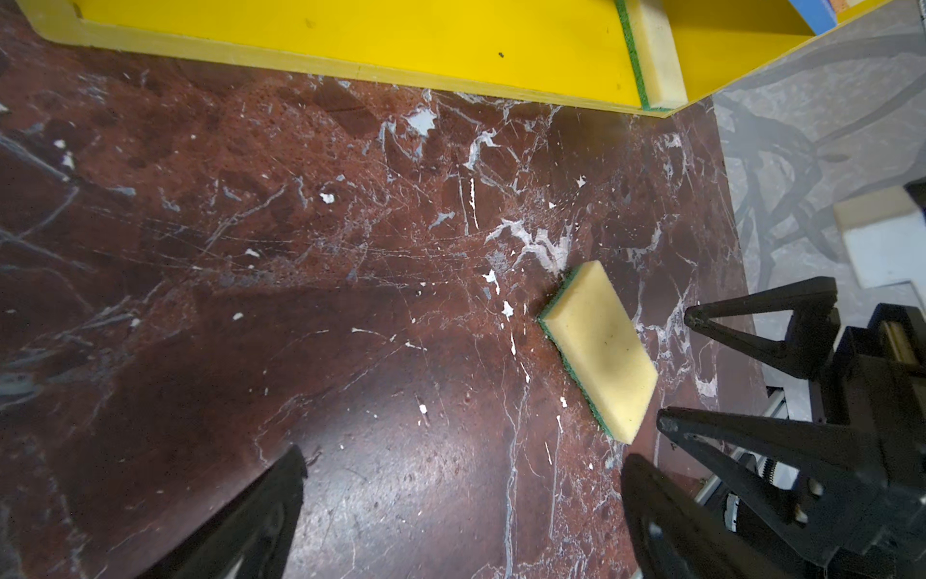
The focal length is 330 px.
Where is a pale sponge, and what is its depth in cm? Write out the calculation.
Position in the image: (586, 322)
Edges: (565, 282), (640, 425)
Size in the image = √((640 - 565)² + (425 - 282)²) = 161 px
Actual size ≈ 12.2 cm
Distance from the camera = focal length · actual size / size in the image = 330 · 12.2 / 161 = 25.0 cm
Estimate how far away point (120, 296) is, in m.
0.117
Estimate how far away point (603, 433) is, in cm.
26.5
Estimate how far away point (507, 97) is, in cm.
24.5
